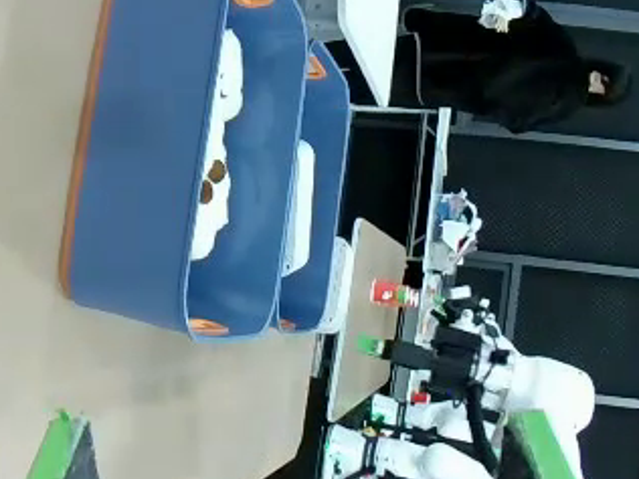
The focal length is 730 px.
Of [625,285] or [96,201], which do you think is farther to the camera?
[625,285]

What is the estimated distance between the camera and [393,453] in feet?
6.73

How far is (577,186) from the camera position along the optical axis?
417.5cm

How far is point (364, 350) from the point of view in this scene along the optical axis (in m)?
2.30

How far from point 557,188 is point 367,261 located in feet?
8.12

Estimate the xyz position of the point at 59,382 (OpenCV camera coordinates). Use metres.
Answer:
(-0.178, 0.100, 0.477)

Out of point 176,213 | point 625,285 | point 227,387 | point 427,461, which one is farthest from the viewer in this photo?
point 625,285

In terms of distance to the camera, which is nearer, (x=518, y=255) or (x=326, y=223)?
(x=326, y=223)

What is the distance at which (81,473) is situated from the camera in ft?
0.43

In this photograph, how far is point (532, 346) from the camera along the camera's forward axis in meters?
4.29

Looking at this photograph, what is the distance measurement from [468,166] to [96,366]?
4.04m

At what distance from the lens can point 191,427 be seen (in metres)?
0.72

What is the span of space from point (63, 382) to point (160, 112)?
19.9 cm

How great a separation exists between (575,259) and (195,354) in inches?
151.66

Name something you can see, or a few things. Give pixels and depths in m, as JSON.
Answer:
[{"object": "baskets", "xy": [148, 138], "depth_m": 0.447}]

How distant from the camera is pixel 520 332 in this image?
4313mm

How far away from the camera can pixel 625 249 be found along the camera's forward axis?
161.06 inches

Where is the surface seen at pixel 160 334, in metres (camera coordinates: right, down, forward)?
(-0.139, 0.084, 0.629)
